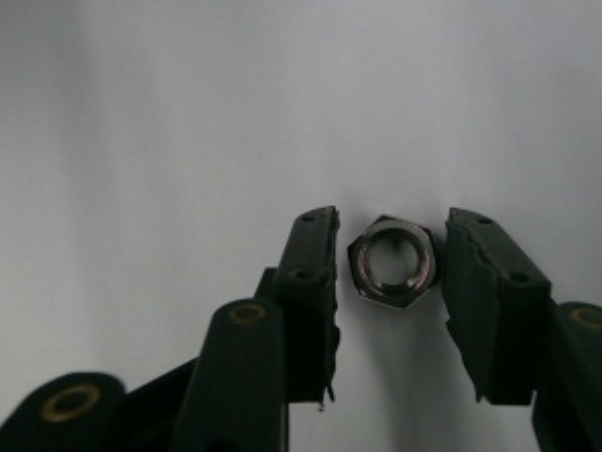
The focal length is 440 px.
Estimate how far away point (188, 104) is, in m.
0.13
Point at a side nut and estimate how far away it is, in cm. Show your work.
Pixel: (393, 235)
Opposite edges: (393, 218), (393, 306)
Size in the image = 306 - 218 = 88 px
Real size ~ 2.1 cm
Distance = focal length * real size / size in the image = 440 * 2.1 / 88 = 10.5 cm
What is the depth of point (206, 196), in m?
0.12
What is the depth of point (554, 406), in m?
0.06
